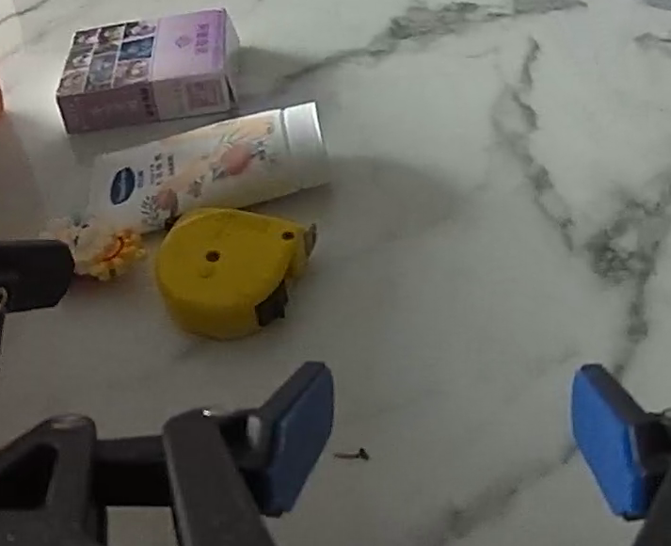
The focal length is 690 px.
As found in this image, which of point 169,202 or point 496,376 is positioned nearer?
point 496,376

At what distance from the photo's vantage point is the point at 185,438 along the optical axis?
9.4 cm

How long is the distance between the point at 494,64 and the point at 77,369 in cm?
25.8

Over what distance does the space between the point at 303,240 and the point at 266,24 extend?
0.183m

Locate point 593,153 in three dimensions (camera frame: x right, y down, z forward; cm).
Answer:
(12.1, -5.6, 31.3)

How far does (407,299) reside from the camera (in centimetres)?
26.6

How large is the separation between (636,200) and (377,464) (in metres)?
0.167

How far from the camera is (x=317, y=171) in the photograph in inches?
11.29

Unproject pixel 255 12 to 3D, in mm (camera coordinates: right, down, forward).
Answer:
(-51, -154, 402)

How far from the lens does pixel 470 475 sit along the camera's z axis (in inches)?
8.69

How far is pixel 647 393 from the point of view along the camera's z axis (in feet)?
0.766

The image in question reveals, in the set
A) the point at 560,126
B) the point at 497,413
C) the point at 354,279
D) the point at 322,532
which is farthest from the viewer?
the point at 560,126

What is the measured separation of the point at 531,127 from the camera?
32.6 cm

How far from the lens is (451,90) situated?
346 millimetres

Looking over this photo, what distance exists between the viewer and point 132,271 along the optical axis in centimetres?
28.1

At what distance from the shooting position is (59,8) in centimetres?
42.1

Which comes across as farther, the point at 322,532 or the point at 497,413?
the point at 497,413

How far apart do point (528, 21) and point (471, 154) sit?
0.428ft

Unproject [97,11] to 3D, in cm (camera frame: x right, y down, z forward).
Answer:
(-15.8, -16.2, 41.4)

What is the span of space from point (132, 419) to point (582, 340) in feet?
0.543

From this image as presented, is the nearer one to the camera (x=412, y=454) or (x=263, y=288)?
(x=412, y=454)

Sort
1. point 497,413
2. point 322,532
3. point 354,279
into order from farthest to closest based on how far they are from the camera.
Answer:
point 354,279 > point 497,413 > point 322,532

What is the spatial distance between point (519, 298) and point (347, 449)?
8.9cm
